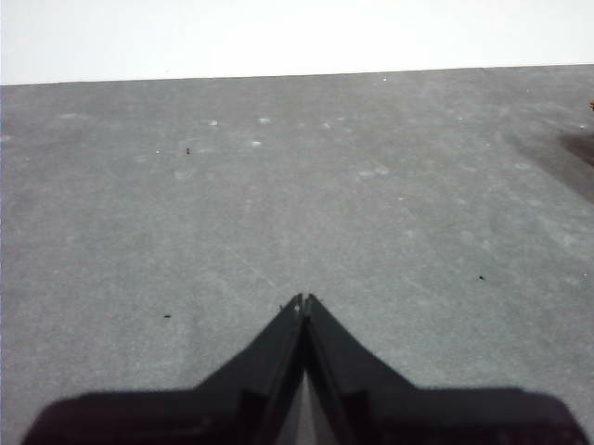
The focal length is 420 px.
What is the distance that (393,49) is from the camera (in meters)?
0.726

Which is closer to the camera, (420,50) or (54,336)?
(54,336)

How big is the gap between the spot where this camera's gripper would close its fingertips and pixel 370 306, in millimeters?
157

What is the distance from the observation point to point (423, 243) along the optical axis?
33.9 centimetres

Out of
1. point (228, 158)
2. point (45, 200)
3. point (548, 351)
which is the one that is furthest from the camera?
point (228, 158)

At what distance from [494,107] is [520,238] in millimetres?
326

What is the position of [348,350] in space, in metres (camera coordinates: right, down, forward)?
(0.010, 0.028, 0.094)

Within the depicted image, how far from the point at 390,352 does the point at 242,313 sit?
9.6 cm

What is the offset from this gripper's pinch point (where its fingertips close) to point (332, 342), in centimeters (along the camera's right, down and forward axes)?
(0.7, 0.1, -3.5)

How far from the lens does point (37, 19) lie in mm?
607

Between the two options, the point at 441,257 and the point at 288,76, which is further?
the point at 288,76

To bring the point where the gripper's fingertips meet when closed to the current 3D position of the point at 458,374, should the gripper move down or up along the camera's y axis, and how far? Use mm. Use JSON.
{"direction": "down", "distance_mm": 58}

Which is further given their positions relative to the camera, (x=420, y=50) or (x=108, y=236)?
(x=420, y=50)

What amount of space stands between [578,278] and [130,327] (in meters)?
0.311

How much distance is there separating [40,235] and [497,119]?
0.541 meters

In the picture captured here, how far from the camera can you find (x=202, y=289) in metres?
0.291

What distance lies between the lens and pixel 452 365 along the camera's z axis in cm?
24.4

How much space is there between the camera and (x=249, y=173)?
43.0cm

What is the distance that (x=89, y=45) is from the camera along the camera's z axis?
640mm

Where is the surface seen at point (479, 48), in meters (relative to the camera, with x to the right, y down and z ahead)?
(0.311, -0.310, 0.752)

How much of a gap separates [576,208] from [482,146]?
0.443 feet

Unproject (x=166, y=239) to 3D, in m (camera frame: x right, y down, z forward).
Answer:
(-0.110, 0.013, 0.336)

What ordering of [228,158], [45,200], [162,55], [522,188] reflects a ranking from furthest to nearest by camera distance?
[162,55] → [228,158] → [522,188] → [45,200]

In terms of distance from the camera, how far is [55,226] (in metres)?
0.347

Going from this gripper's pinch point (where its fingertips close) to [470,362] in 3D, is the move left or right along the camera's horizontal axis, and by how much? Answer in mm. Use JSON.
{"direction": "right", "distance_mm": 96}

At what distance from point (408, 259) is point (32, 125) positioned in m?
0.483

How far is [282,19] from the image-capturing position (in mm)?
666
